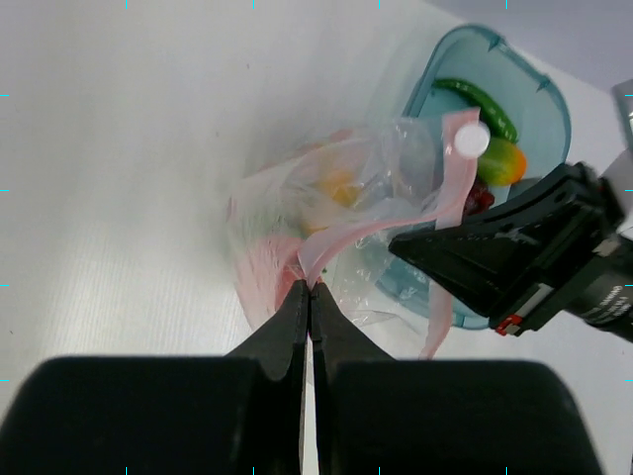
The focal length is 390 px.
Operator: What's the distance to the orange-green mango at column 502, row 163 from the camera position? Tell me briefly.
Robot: Approximately 52.6 cm.
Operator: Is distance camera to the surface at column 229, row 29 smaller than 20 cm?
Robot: no
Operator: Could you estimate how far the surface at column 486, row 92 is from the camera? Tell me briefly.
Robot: I'd say 56.9 cm.
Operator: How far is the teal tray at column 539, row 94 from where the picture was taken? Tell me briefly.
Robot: 55.7 cm from the camera.
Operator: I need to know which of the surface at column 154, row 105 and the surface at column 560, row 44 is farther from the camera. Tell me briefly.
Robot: The surface at column 560, row 44 lies farther out.
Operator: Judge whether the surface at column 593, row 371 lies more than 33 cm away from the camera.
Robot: yes
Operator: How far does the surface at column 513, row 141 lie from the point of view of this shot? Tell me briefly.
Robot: Approximately 56.8 cm.
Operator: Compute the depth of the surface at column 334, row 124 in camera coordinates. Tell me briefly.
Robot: 50.6 cm.
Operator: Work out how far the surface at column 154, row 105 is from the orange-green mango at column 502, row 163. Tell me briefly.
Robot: Roughly 45.0 cm in a straight line.
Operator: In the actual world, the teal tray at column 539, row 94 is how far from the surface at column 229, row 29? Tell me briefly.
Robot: Close to 44.2 cm.
